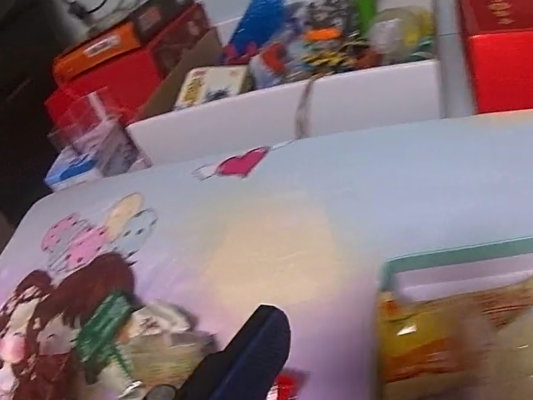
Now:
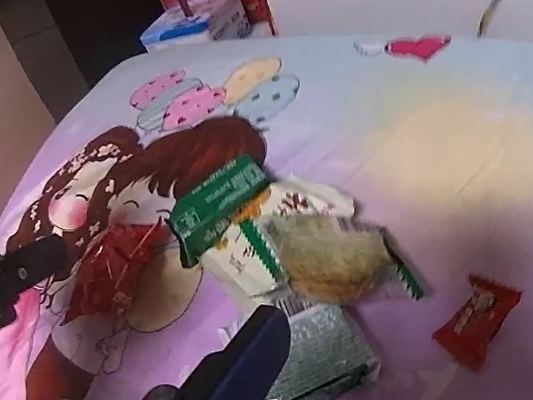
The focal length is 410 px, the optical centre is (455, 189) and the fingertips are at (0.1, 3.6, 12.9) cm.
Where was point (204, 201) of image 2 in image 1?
[94, 330]
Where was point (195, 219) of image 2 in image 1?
[90, 346]
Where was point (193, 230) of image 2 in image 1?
[89, 355]
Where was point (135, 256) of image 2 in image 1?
[57, 379]
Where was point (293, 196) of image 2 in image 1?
[148, 319]
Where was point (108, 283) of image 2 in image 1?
out of view
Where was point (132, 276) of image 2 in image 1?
[57, 394]
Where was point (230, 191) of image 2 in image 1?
[109, 321]
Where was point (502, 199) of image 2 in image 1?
[295, 295]
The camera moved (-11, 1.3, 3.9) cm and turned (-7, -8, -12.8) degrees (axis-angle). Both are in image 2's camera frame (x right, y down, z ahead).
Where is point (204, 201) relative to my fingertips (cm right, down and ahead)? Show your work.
Match in image 1: (94, 330)
Lens distortion: too large to triangulate
Estimated depth ≈ 22.0 cm
Right of the camera ≈ -15.5 cm
Down from the camera ≈ 0.8 cm
Offset = (right, down, depth) - fingertips = (-15.5, 0.8, 22.0) - (0.1, 3.6, 12.9) = (-15.6, -2.8, 9.1) cm
Would the fingertips close on that exact spot? no
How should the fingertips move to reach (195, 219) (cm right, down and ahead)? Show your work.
Match in image 1: (90, 346)
Lens distortion: too large to triangulate
Estimated depth ≈ 20.9 cm
Right of the camera ≈ -15.5 cm
Down from the camera ≈ 1.8 cm
Offset = (right, down, depth) - fingertips = (-15.5, 1.8, 20.9) - (0.1, 3.6, 12.9) = (-15.6, -1.8, 8.0) cm
Would the fingertips close on that exact spot? no
